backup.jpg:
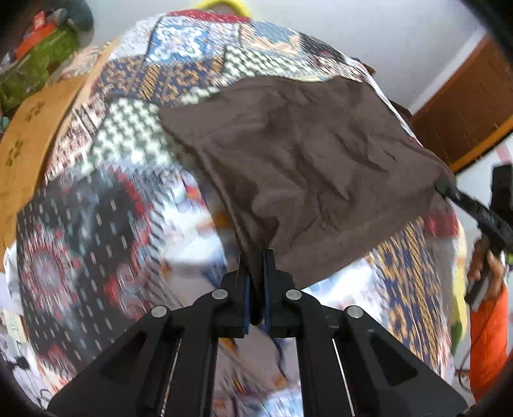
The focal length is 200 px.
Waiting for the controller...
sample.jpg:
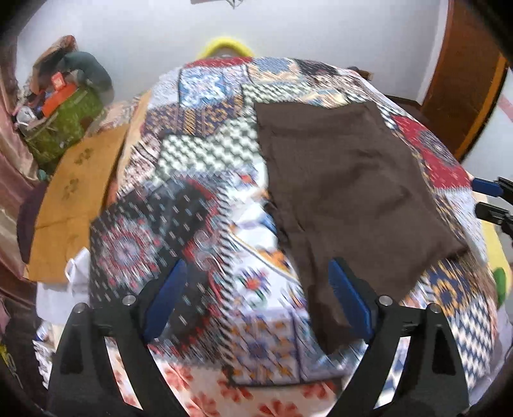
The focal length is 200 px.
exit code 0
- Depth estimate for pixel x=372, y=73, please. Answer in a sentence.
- Pixel x=372, y=73 sits 125.3 cm from the camera.
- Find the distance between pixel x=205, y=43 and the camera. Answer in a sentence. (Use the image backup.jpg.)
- In camera coordinates, pixel x=205, y=43 has a depth of 30.9 cm.
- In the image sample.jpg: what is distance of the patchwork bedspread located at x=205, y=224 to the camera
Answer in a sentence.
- The z-distance from the camera to the patchwork bedspread located at x=205, y=224 is 23.8 cm.
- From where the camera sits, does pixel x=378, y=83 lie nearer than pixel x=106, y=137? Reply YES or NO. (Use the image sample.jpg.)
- NO
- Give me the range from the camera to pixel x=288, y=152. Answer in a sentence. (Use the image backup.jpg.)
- The distance between the lens and pixel x=288, y=152 is 15.8 cm.
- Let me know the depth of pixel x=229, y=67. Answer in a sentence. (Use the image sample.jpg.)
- Seen from the camera, pixel x=229, y=67 lies at a depth of 53.4 cm.
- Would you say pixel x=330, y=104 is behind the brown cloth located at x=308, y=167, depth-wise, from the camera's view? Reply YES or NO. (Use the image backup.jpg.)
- YES
